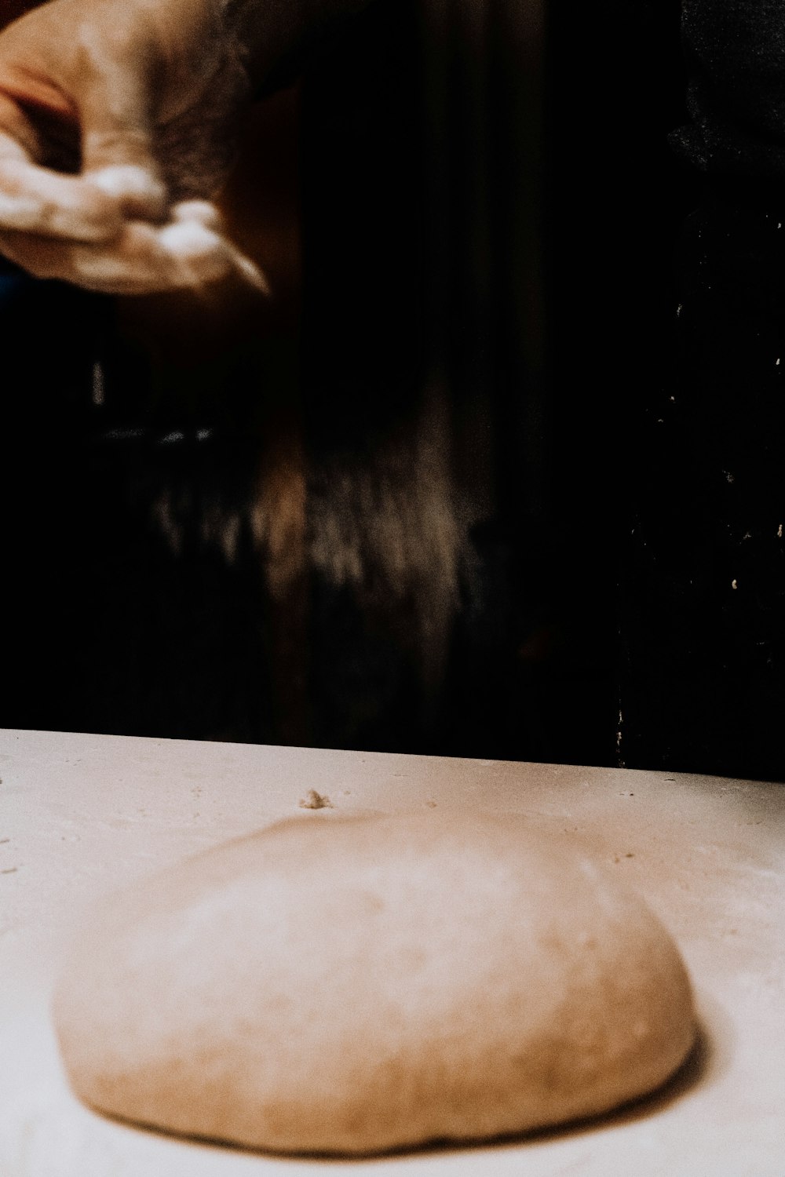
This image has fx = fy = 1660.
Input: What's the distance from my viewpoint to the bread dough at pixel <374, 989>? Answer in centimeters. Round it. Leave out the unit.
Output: 62
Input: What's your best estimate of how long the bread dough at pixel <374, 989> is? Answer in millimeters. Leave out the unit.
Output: 240
